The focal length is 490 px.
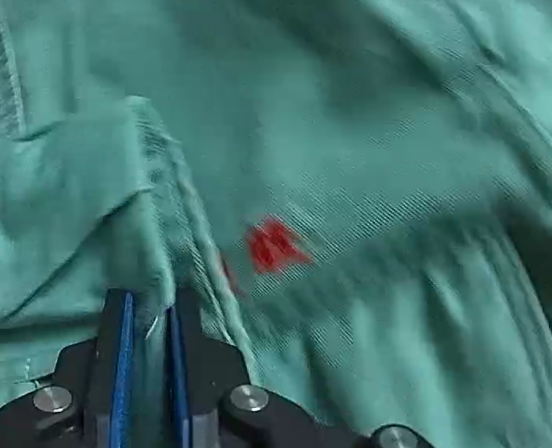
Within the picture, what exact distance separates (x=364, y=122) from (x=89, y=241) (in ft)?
0.237

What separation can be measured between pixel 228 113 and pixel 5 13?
9.8 centimetres

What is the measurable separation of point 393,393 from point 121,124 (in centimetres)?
9.0

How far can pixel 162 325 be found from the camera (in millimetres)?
105

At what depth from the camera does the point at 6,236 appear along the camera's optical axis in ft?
0.408

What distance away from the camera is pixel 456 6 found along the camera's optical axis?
0.102 metres

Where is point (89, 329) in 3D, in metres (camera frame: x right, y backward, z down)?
(-0.045, -0.114, 0.027)

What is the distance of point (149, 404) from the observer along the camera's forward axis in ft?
0.336

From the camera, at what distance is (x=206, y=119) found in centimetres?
11.5

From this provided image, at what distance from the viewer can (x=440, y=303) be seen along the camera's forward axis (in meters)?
0.097

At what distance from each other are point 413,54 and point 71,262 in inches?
3.85

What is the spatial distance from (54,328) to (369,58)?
104 millimetres

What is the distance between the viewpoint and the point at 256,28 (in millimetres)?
116

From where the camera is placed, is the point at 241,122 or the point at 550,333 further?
the point at 241,122

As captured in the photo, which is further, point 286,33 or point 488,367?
point 286,33

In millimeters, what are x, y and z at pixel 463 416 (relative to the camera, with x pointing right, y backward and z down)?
(41, -92, 40)

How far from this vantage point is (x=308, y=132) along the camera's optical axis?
0.108 meters

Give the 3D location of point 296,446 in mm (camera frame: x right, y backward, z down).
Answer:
(5, -70, 34)

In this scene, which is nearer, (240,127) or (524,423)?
(524,423)

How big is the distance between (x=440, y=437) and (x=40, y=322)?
0.103m

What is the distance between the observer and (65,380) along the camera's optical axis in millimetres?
80
